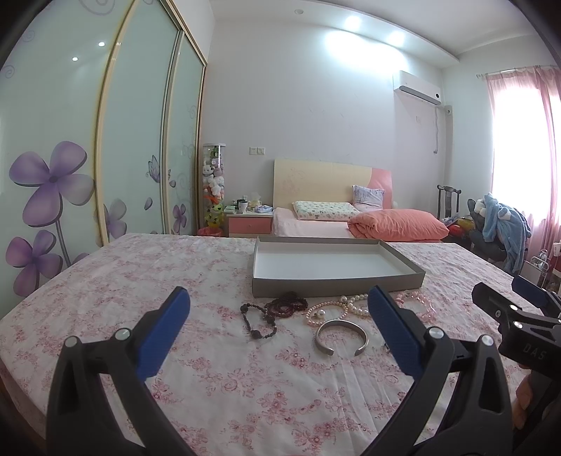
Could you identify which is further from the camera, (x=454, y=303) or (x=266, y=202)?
(x=266, y=202)

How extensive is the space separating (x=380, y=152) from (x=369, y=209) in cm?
82.2

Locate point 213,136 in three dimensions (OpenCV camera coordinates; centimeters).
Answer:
(-76.1, -105.1, 221.8)

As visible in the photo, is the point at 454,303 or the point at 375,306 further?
the point at 454,303

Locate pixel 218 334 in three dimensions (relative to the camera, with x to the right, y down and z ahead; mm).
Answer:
(-76, 131, 236)

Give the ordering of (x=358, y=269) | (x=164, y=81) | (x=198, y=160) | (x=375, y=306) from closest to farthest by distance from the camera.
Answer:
(x=375, y=306) < (x=358, y=269) < (x=164, y=81) < (x=198, y=160)

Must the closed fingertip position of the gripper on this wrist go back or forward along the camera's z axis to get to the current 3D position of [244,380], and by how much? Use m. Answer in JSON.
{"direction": "forward", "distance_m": 0.045}

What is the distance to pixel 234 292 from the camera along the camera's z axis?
33.7 cm

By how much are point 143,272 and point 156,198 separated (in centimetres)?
128.2

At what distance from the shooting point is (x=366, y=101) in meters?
2.212

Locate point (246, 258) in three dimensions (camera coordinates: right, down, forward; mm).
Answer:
(-73, 66, 469)

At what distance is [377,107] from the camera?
7.349ft

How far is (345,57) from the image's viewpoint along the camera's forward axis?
79.70 inches

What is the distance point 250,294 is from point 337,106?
2.564 meters

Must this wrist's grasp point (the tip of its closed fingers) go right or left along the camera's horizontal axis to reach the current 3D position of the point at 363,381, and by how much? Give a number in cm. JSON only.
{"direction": "right", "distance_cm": 8.7}

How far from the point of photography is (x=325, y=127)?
2285mm

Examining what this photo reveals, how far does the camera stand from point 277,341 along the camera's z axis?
0.235m

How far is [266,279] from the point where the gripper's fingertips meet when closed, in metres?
0.191

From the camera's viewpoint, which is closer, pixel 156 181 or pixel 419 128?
pixel 156 181

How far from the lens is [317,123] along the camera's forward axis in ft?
7.440

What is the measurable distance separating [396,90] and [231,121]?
223.7 centimetres

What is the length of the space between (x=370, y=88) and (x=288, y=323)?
115.65 inches

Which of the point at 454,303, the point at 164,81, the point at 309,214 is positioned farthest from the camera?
the point at 309,214

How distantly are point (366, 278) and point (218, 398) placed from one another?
27.8cm

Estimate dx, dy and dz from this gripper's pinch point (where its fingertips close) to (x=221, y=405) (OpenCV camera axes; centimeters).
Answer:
(-5.3, 12.5, 1.0)

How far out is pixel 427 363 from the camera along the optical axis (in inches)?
1.87

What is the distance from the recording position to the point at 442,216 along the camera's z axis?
225.0 centimetres
